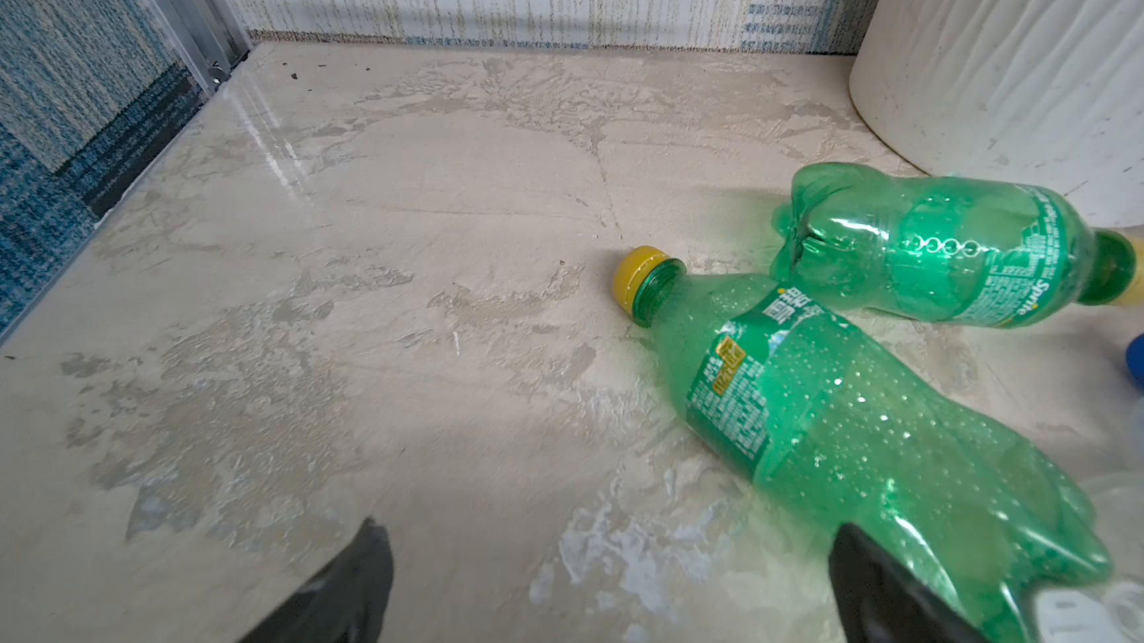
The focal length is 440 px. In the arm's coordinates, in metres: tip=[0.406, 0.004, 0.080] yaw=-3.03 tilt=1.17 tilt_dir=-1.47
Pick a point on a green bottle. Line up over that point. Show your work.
Green bottle: at (937, 249)
Spot straight below the gripper: (596, 598)
Error right in the image ≈ 0.131 m
Error up in the image ≈ 0.101 m
Image right, in the arm's axes = (cos(yaw), sin(yaw)) = (cos(-3.03), sin(-3.03)) = (-0.994, -0.111)
Image up, in the arm's axes = (-sin(yaw), cos(yaw)) = (0.111, -0.994)
Move = error right * image right + error up * image up = 0.131 * (-0.994, -0.111) + 0.101 * (0.111, -0.994) = (-0.119, -0.115) m
New position = tip + move = (0.406, 0.004) + (-0.119, -0.115) = (0.287, -0.111) m
Length of the move = sqrt((-0.119)^2 + (-0.115)^2) = 0.165 m
Lined up before moving (within 0.02 m)? 0.165 >= 0.02, so no
